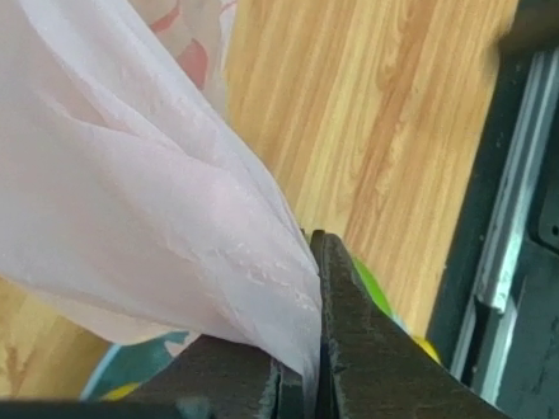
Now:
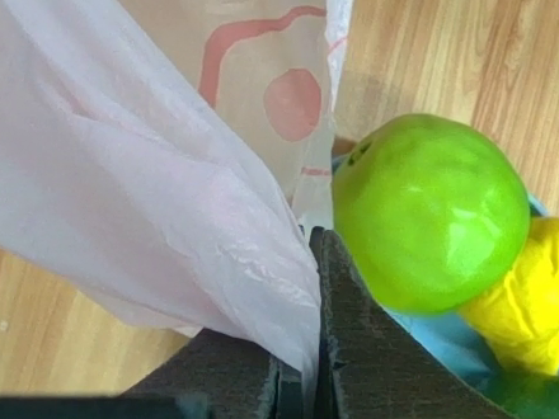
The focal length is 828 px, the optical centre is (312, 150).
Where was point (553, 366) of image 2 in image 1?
out of view
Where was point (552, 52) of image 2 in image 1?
[417, 181]
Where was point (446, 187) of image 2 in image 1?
hidden
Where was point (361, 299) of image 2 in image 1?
on the gripper
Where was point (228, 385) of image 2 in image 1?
on the gripper
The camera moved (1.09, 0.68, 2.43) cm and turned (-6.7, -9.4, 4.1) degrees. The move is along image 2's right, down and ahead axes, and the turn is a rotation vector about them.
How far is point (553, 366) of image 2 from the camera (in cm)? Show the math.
In image 1: out of view, so can't triangulate
Depth ≈ 38.5 cm
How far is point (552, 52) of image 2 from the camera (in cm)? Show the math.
In image 1: (417, 181)
Lens distortion: small
With the camera's turn undone = (417, 181) rotated by (6.7, 9.4, -4.1) degrees = (558, 70)
Parallax in y = 70 - 52 = 18 px
Pixels from centre = 70 - 150 = -80 px
Depth = (focal length × move down - pixels from centre × move ahead) / parallax = (828 × 0.68 - (-80) × 2.43) / 18 = (563.04 - (-194.4)) / 18 = 757.44 / 18 = 42.1 cm
